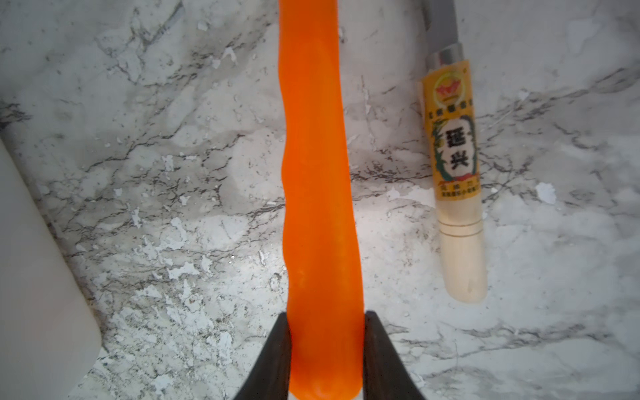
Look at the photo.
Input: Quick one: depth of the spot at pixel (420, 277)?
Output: 16.1 centimeters
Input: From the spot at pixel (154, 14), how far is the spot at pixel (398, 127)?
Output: 15.5 centimeters
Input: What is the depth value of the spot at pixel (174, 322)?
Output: 19.5 centimeters
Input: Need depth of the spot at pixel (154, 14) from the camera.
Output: 12.9 centimeters
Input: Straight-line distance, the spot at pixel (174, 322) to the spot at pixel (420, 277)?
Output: 20.8 centimeters
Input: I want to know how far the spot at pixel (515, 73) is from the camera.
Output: 12.2 centimeters
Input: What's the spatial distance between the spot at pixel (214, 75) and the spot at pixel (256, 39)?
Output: 3.3 centimeters
